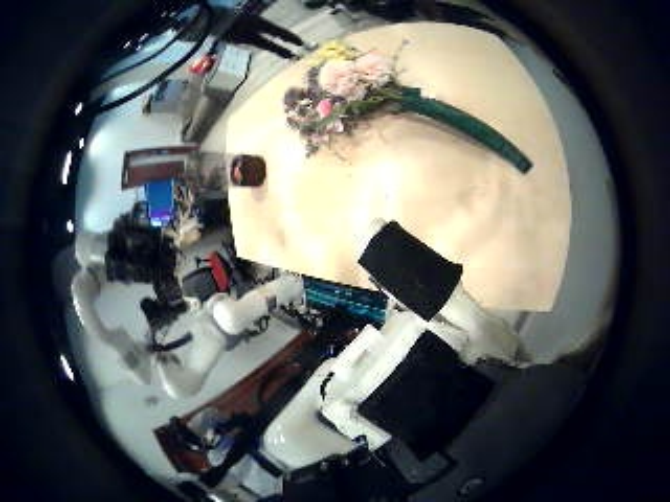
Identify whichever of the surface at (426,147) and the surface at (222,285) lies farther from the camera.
the surface at (222,285)
